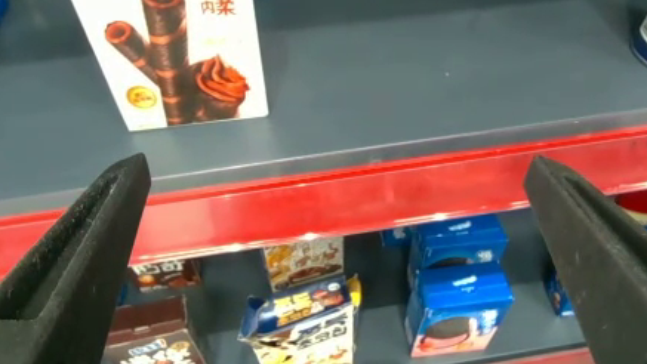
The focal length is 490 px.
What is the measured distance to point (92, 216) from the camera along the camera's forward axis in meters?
0.098

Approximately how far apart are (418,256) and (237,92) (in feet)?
1.174

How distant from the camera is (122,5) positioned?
0.213 meters

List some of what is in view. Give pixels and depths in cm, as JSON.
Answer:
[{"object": "edge strip", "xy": [316, 200], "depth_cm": 24.7}]

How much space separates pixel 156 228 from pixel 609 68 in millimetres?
259

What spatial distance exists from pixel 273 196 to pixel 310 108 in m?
0.058

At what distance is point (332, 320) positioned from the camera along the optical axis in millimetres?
466

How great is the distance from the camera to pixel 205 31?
0.229 meters

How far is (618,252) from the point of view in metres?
0.093

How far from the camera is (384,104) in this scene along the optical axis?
0.268m

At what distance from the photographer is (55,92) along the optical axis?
0.289 metres

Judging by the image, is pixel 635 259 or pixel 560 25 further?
pixel 560 25

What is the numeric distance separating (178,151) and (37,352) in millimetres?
190

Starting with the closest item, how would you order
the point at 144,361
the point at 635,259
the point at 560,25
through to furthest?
1. the point at 635,259
2. the point at 560,25
3. the point at 144,361

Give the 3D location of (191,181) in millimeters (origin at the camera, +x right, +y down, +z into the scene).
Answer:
(-67, 0, 240)

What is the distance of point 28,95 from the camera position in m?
0.288

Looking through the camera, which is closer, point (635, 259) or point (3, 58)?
point (635, 259)

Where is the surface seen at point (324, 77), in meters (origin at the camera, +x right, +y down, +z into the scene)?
(0.000, -0.061, 0.286)
